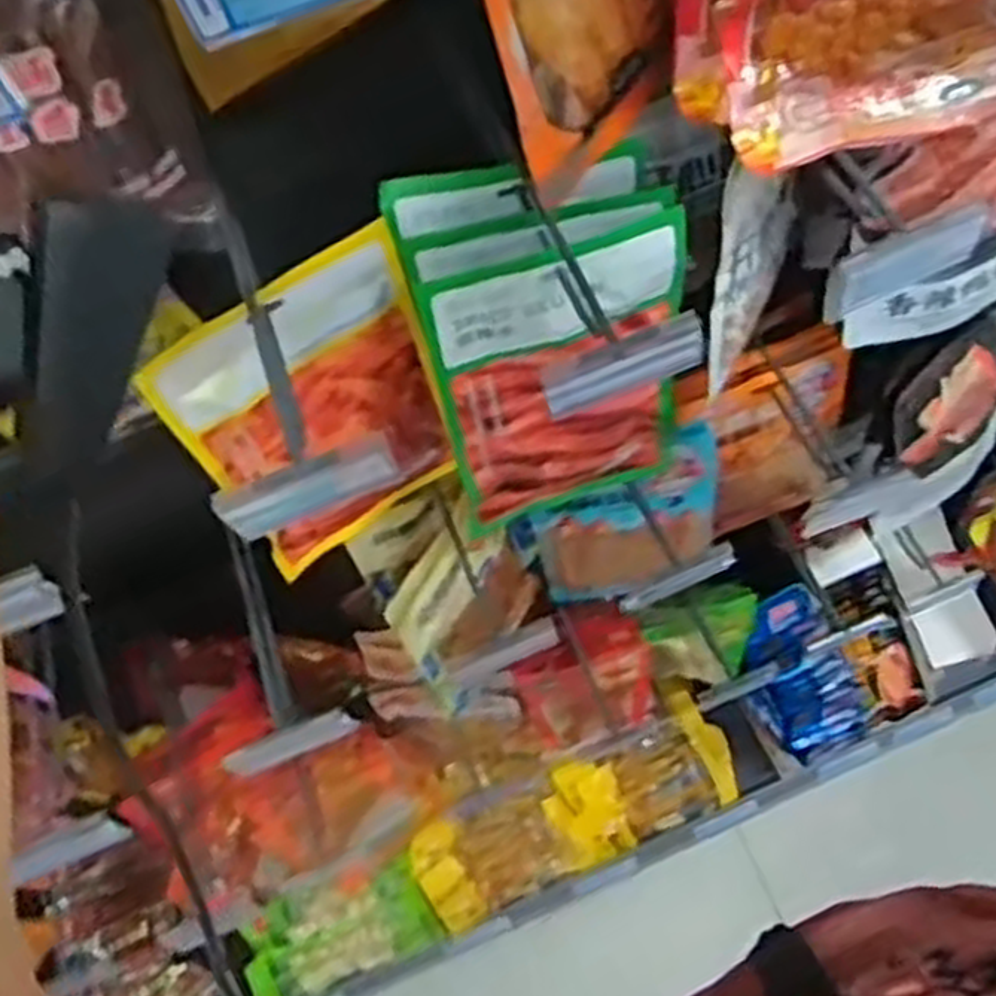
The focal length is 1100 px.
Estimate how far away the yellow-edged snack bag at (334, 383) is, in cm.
71.2
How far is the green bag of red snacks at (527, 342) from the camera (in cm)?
70.9
